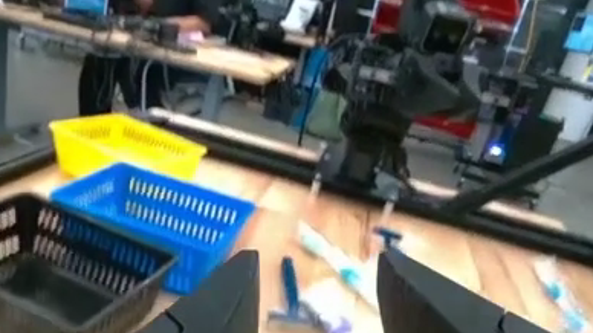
Query: Measured only along the gripper's pointing direction, how far away from the fingertips is the black bin located at (x=46, y=277)? Give it in centimetres.
Result: Approximately 25.5 centimetres
Query: Find the depth of the blue bin located at (x=185, y=217). Give it in centimetres.
Result: Approximately 50.7 centimetres
Query: Must the end effector translate rightward to align with the black bin located at (x=46, y=277)?
Result: No
Query: which way to nudge the arm for the blue bin located at (x=185, y=217), left or right
Result: Left
Query: I want to point straight at the black bin located at (x=46, y=277). In my camera view, up or down?
Result: Down
